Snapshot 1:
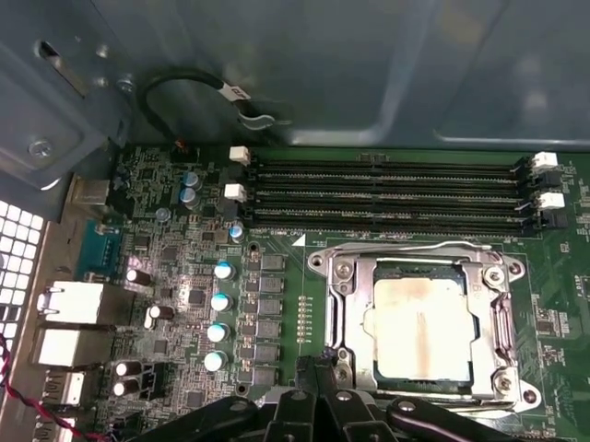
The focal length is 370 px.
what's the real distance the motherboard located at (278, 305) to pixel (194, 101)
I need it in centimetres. roughly 10.1 centimeters
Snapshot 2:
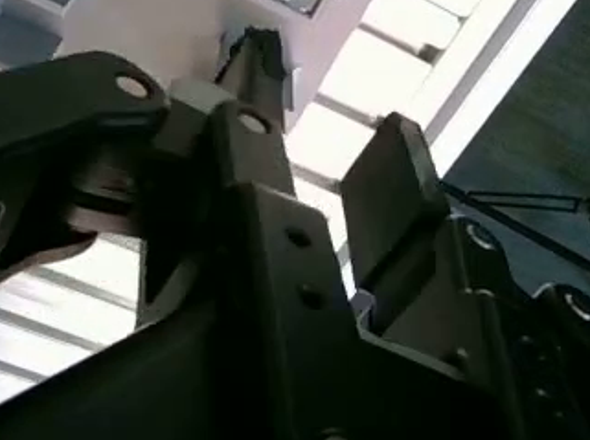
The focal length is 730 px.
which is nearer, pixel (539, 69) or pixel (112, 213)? pixel (112, 213)
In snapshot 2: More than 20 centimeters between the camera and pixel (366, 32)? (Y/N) Y
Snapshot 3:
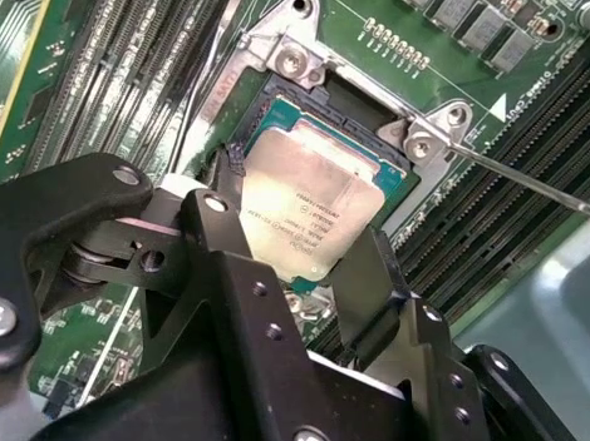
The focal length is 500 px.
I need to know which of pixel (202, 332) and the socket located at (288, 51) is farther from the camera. the socket located at (288, 51)
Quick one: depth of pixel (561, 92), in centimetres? roughly 14.8 centimeters
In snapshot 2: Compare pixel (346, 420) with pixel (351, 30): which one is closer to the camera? pixel (346, 420)
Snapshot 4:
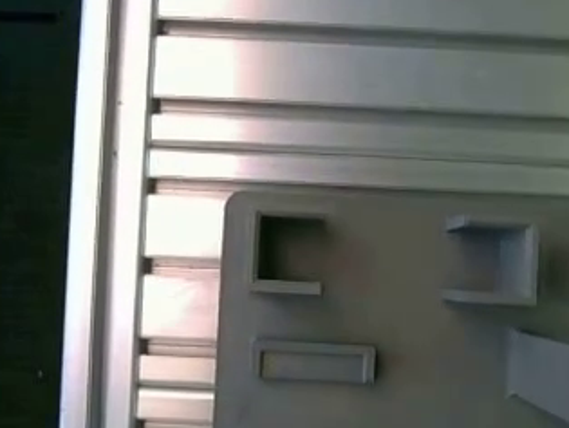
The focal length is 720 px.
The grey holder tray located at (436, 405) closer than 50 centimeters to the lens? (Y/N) Y
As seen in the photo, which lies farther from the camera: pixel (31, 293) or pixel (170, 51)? pixel (31, 293)
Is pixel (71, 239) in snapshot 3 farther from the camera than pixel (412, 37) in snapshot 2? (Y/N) N
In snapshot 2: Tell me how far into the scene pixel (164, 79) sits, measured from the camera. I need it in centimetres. roughly 31.5 centimeters
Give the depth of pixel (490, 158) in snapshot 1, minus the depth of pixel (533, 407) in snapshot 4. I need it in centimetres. -15.3 centimeters
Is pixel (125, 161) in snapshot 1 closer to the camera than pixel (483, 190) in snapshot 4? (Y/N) Y
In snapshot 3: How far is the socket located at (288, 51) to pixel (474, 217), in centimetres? roughly 8.3 centimeters
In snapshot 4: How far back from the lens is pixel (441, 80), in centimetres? roughly 36.0 centimeters
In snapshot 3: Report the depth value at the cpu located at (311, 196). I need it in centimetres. roughly 15.2 centimeters
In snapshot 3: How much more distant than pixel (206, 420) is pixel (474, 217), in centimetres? roughly 10.4 centimeters
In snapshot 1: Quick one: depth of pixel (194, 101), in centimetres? roughly 16.6 centimeters
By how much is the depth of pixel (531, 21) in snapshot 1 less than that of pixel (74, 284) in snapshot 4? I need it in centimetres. 23.5 centimeters
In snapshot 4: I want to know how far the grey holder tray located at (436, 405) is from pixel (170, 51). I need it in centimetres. roughly 21.9 centimeters
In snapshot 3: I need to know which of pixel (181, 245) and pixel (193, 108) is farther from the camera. pixel (193, 108)
